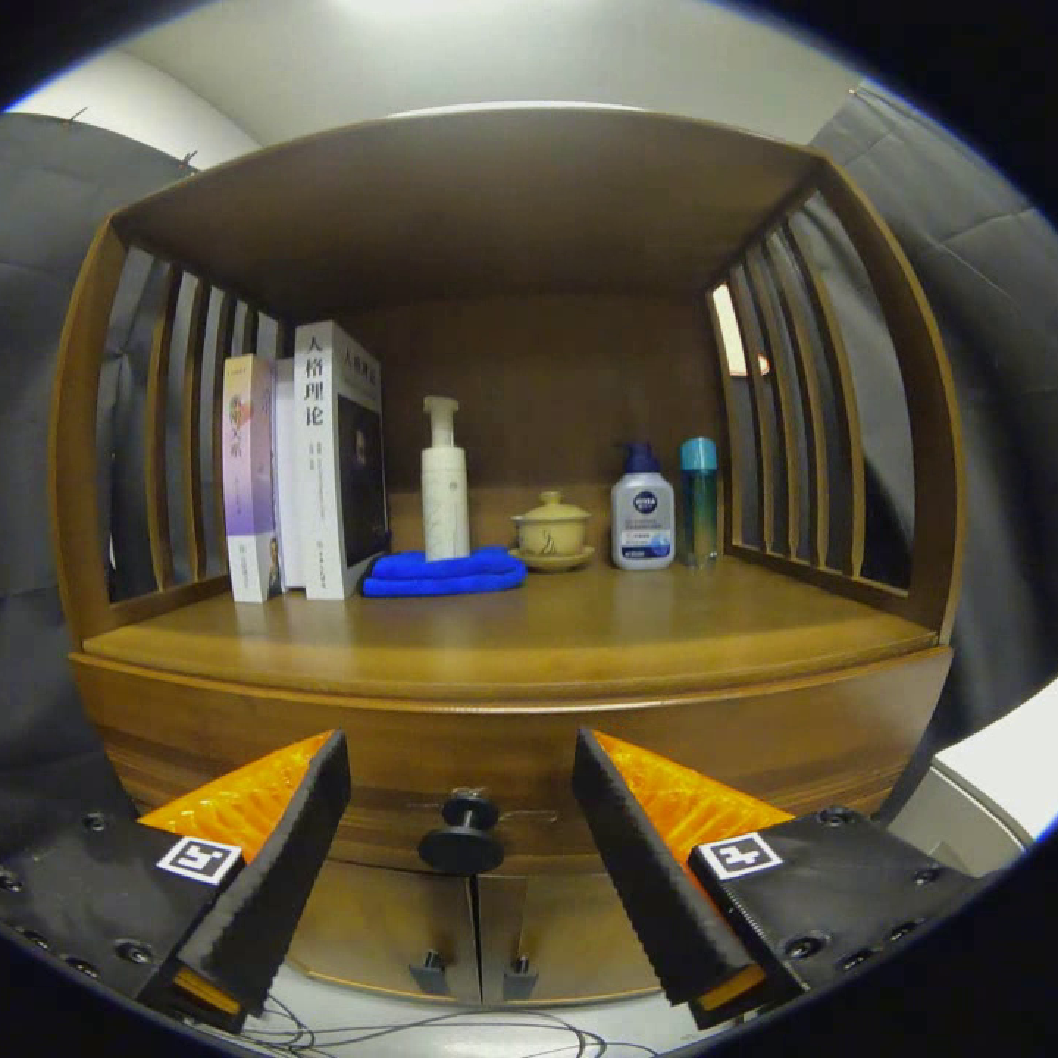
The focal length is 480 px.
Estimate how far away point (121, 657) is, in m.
0.23
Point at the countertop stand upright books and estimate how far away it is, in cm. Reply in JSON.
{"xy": [303, 470], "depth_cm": 37.3}
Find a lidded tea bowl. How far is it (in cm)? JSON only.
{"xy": [551, 532], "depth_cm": 44.4}
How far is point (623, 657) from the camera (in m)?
0.23
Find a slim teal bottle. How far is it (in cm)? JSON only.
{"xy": [700, 500], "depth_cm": 42.3}
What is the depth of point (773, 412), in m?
0.38
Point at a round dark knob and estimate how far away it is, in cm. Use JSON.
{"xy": [460, 841], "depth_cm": 15.7}
